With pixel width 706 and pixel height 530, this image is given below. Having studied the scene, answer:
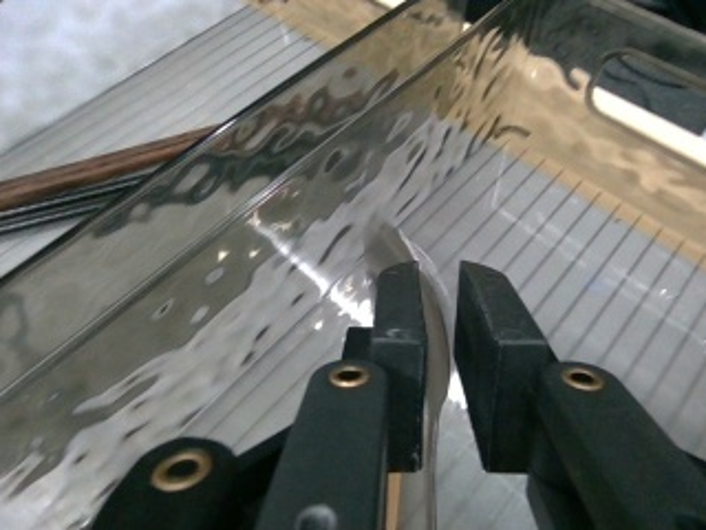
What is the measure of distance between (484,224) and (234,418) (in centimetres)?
12.9

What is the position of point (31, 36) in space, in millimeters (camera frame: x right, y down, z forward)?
(-149, -106, 234)

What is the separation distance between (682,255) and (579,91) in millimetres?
83

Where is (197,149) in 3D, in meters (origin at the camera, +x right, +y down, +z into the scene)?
(-0.045, -0.034, 0.143)

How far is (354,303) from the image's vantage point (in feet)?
0.643

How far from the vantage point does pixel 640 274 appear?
0.630ft

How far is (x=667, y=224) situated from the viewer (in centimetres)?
20.0

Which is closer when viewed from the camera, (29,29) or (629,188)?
(629,188)

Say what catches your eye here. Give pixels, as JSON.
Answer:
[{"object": "thin metal utensil", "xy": [404, 257]}]

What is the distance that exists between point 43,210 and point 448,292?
189 mm

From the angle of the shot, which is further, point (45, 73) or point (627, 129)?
point (45, 73)

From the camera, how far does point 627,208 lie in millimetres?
208

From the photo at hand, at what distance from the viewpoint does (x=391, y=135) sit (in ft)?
0.559

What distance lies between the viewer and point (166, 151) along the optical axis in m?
0.241

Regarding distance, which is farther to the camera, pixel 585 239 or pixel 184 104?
pixel 184 104

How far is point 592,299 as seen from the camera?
18.8 cm

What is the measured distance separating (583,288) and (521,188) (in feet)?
0.180

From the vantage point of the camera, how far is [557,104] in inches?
8.21
